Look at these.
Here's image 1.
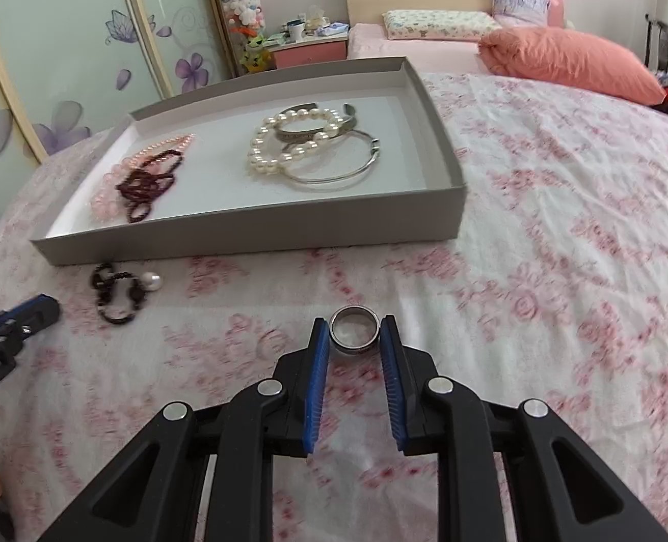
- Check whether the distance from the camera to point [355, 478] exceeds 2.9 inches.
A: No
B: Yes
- B
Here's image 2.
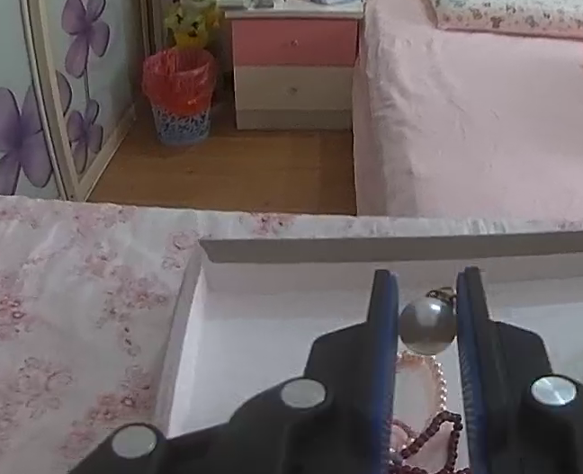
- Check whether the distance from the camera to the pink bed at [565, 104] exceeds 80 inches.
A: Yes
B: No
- B
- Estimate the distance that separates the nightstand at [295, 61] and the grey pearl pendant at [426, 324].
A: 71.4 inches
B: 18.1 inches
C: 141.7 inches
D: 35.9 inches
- A
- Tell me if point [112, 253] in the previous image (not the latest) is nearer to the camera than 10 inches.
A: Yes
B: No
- A
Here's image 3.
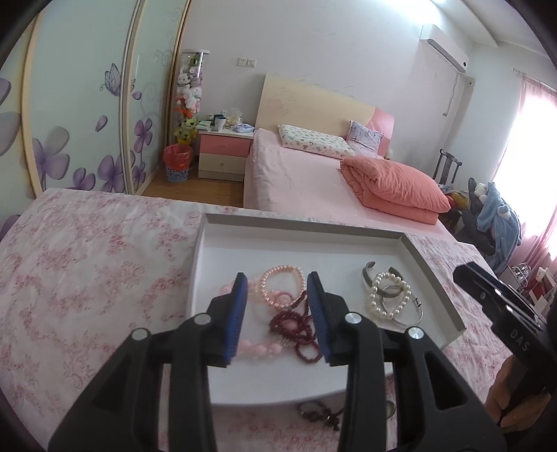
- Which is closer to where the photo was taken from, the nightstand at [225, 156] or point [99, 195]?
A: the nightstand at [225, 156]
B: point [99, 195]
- B
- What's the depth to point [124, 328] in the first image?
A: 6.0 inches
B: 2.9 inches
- A
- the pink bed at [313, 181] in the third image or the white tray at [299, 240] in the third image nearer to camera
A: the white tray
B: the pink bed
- A
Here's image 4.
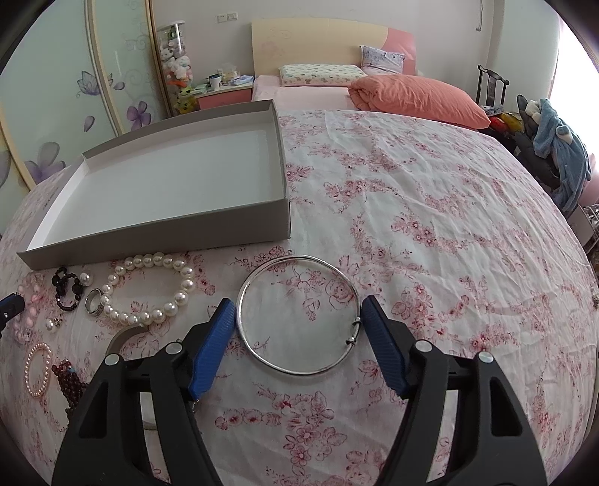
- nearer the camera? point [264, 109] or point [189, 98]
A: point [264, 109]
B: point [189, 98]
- A
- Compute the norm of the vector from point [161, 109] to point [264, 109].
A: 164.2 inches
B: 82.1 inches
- B
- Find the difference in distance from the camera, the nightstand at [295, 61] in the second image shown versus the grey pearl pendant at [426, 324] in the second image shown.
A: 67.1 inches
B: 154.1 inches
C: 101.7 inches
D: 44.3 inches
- A
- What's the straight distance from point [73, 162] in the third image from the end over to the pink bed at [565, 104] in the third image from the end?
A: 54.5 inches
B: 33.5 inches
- A
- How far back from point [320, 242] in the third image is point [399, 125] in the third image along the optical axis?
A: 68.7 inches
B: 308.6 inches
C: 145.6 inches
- A
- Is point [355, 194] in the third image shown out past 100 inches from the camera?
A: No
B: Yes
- A
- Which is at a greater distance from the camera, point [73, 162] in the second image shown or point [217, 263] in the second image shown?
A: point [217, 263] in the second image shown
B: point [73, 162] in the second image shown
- B
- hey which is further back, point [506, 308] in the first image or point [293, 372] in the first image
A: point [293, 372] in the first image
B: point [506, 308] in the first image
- B
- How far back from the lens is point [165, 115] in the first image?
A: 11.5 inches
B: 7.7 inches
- A
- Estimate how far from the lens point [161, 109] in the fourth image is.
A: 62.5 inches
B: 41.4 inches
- A
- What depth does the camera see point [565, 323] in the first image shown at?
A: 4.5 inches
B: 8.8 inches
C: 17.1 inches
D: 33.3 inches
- A
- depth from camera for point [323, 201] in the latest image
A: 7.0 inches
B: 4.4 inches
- A
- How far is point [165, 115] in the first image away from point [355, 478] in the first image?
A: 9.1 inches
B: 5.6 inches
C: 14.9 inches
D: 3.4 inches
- C
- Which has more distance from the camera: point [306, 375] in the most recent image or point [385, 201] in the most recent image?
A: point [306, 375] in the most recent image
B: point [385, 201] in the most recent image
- B
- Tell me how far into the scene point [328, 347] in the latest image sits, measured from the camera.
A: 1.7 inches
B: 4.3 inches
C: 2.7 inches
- B
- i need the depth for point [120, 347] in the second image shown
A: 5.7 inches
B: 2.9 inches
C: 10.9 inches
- C
